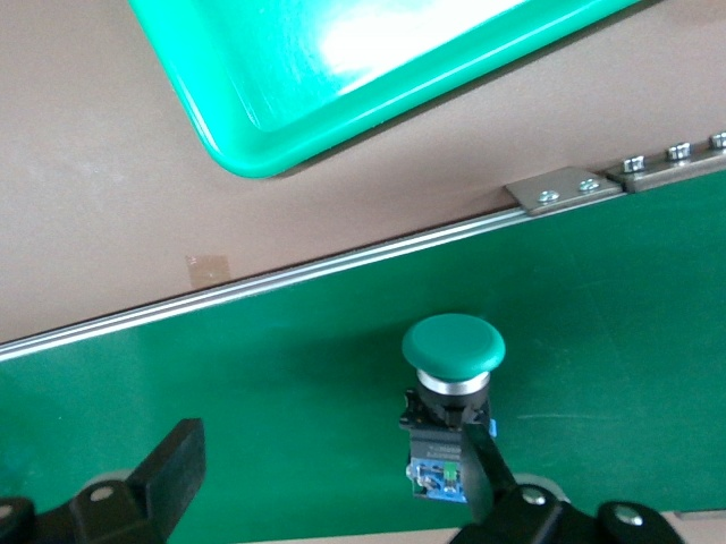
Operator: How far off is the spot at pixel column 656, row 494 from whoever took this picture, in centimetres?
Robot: 19.5
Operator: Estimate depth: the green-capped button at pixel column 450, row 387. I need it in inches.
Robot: 6.4
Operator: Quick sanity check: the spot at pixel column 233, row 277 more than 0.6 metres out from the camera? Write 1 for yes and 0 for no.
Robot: 0
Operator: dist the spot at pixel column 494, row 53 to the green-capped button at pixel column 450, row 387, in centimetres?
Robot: 14.1
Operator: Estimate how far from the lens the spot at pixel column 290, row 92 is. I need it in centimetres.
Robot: 23.3
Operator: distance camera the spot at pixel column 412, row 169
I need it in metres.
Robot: 0.236
